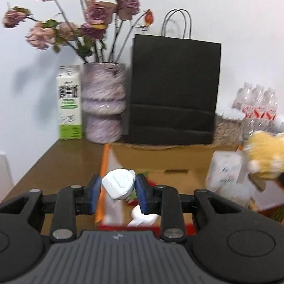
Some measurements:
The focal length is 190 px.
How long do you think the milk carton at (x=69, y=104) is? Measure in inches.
9
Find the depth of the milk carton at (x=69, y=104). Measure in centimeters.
57
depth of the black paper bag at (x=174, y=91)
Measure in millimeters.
516
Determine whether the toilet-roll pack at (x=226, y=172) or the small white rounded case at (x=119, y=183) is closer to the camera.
small white rounded case
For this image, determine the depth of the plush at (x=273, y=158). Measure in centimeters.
16
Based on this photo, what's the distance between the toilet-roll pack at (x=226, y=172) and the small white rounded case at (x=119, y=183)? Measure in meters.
0.28
